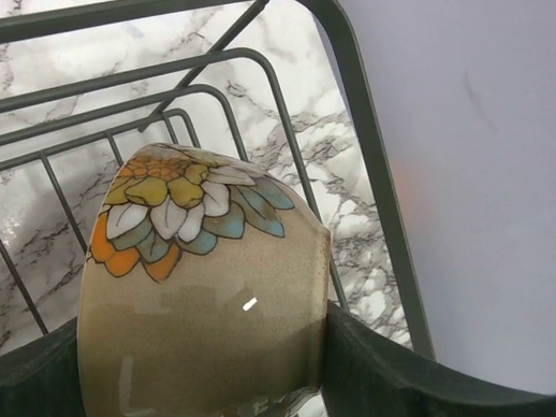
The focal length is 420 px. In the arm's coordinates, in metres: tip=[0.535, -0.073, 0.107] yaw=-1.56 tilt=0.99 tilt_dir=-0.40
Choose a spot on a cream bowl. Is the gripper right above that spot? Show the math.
Cream bowl: at (208, 338)
Where the gripper would land: (215, 309)
Offset right in the picture ~ -0.025 m
Offset up in the picture ~ -0.001 m
Picture right, in the arm's axes = (cos(yaw), sin(yaw)) = (cos(-1.56), sin(-1.56)) = (0.011, -1.000)
Picture up, in the arm's axes = (-sin(yaw), cos(yaw)) = (1.000, 0.011)
Move = offset right * picture right + offset up * picture up = -0.025 * (0.011, -1.000) + (-0.001) * (1.000, 0.011) = (-0.001, 0.025) m
Goal = tip + move = (0.535, -0.073) + (-0.001, 0.025) = (0.534, -0.048) m
Distance to move = sqrt((-0.001)**2 + 0.025**2) = 0.025 m
Lined up (within 0.02 m)? 0.025 >= 0.02, so no
